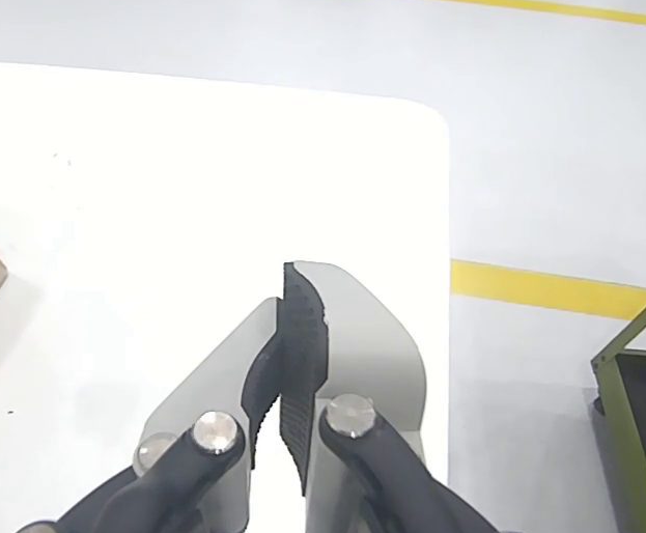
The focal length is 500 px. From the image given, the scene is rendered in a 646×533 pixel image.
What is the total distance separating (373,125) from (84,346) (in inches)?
13.51

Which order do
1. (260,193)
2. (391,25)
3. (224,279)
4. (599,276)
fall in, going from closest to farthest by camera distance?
(224,279), (260,193), (599,276), (391,25)

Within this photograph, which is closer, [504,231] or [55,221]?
[55,221]

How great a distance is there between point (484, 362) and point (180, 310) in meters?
0.835

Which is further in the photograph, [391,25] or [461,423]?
[391,25]

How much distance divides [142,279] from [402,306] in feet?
0.675

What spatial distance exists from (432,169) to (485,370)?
687mm

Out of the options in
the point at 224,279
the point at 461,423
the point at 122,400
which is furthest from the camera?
the point at 461,423

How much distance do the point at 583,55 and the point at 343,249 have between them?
190.8 cm

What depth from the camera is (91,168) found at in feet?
1.532

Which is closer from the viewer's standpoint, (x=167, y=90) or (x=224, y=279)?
(x=224, y=279)

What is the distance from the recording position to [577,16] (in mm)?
2089

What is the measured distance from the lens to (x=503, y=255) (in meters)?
1.258

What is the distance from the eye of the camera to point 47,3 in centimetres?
195.4

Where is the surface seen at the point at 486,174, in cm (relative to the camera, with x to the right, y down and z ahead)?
(44.8, -25.7, 144.3)

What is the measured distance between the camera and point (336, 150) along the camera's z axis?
0.492 m

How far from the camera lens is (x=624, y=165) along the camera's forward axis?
4.955 ft

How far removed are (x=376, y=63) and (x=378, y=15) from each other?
34.8 centimetres

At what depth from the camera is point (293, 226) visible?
43.1 centimetres

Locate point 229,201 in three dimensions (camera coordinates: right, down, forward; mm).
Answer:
(-88, -58, 447)

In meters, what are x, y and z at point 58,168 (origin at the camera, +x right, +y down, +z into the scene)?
(-0.256, -0.094, 0.465)

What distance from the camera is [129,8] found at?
6.393 ft

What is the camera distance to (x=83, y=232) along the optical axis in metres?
0.418
